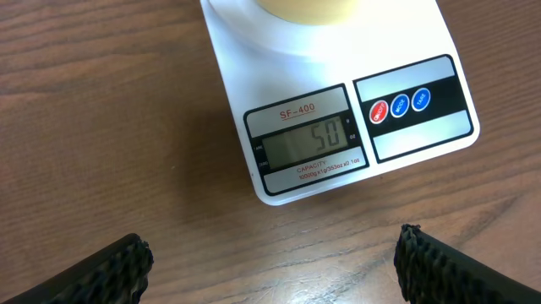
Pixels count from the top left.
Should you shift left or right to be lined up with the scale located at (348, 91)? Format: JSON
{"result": "right"}
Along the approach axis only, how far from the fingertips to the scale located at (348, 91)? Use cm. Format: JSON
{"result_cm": 10.4}
